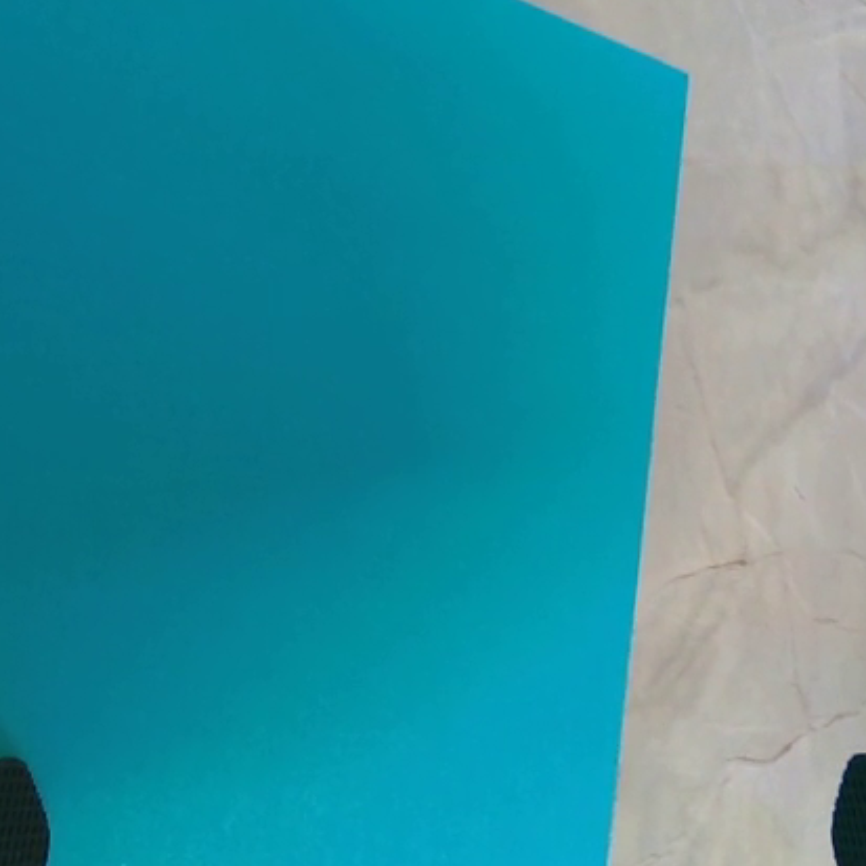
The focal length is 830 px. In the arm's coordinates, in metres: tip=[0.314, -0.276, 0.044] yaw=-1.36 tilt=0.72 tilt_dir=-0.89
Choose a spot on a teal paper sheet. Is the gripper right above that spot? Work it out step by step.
Teal paper sheet: pixel (214, 317)
Where the gripper would land: (311, 720)
Offset right in the image ≈ -0.012 m
Offset up in the image ≈ 0.055 m
Image right, in the arm's axes = (cos(yaw), sin(yaw)) = (cos(-1.36), sin(-1.36)) = (0.209, -0.978)
Image up, in the arm's axes = (-sin(yaw), cos(yaw)) = (0.978, 0.209)
Move = offset right × image right + offset up × image up = -0.012 × (0.209, -0.978) + 0.055 × (0.978, 0.209) = (0.051, 0.023) m
New position = tip + move = (0.314, -0.276) + (0.051, 0.023) = (0.365, -0.253) m
Length of the move = √(0.051² + 0.023²) = 0.056 m
Lined up (within 0.02 m)? 0.056 ≥ 0.02, so no
